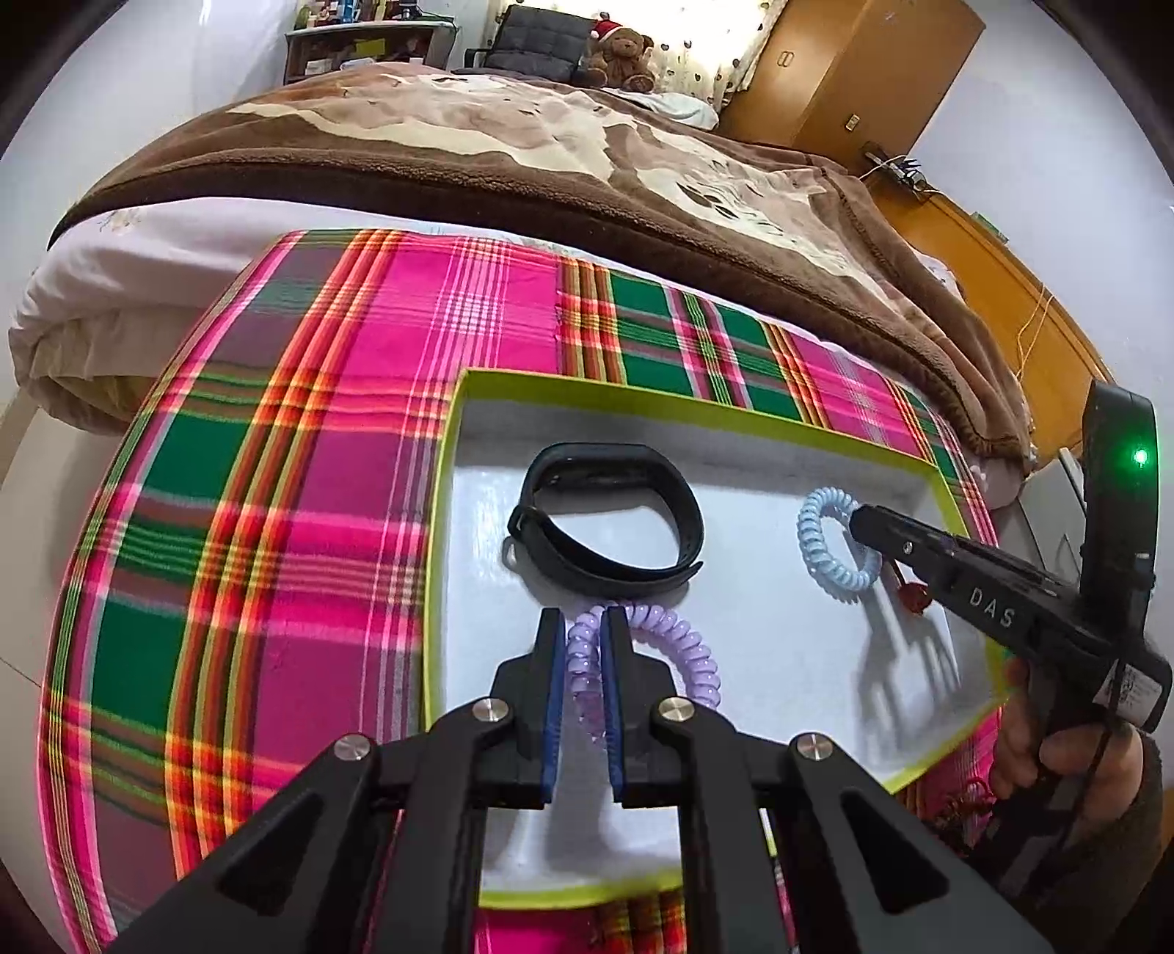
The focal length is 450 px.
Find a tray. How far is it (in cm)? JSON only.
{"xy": [899, 687], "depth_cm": 16.3}
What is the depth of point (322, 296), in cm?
17.7
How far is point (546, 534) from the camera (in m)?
0.136
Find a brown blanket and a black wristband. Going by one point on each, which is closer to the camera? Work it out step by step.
Brown blanket: pixel (780, 233), depth ≈ 68.2 cm
Black wristband: pixel (577, 568), depth ≈ 13.8 cm
Comparison: 13.8 < 68.2
Answer: black wristband
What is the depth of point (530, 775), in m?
0.064
